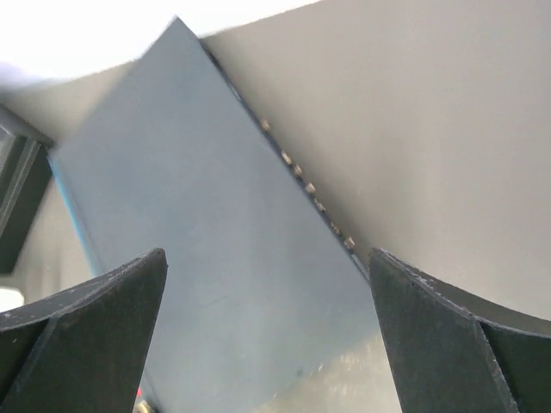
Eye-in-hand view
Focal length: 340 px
The camera's distance to the surface at [393, 231] comes out to 12.8in.
The actual distance between the surface at [393, 231] and the surface at [149, 313] is close to 10.1in.
The camera sees the surface at [435, 189] at a depth of 12.3in.
The distance between the lens and the surface at [348, 33] is 14.5in.
The surface at [480, 290] lies at roughly 11.3in from the camera.
The estimated depth of the surface at [149, 313] from the camera is 5.0in.
The z-distance from the camera to the surface at [179, 216] is 15.2in.
